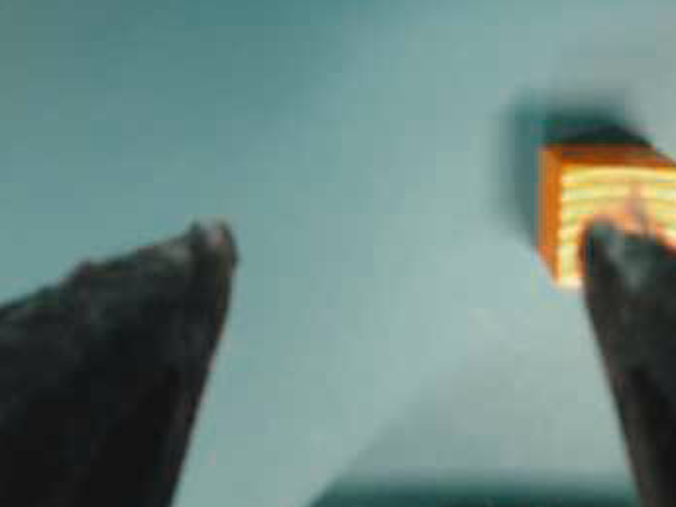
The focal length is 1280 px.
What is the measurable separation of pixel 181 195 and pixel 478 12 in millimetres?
73

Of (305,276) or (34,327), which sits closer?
(34,327)

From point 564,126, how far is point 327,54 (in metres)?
0.052

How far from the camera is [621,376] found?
0.455 ft

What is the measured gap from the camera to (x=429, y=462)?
0.936 ft

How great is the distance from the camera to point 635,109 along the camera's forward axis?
0.874 feet

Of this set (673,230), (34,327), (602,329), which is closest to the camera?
(34,327)

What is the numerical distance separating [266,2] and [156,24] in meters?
0.023

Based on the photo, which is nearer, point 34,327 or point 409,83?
point 34,327

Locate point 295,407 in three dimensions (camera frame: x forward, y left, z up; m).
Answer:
(0.283, 0.009, -0.034)

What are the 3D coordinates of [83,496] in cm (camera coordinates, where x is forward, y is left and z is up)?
(12.6, 2.4, -2.3)

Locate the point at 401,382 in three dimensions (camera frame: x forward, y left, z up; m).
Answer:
(0.281, -0.014, -0.028)

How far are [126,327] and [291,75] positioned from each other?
15.5 centimetres

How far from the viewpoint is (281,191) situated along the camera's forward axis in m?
0.272

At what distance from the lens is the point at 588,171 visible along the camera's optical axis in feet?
0.811

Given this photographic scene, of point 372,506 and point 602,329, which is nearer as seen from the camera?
point 602,329

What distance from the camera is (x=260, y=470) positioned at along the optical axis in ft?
0.938

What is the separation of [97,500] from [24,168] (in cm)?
15.6

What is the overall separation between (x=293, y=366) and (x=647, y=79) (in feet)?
0.321

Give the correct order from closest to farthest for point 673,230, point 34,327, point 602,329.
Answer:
point 34,327 < point 602,329 < point 673,230

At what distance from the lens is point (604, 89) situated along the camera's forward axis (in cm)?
26.6

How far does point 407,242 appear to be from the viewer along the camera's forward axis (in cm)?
27.4

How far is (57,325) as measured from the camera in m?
0.112
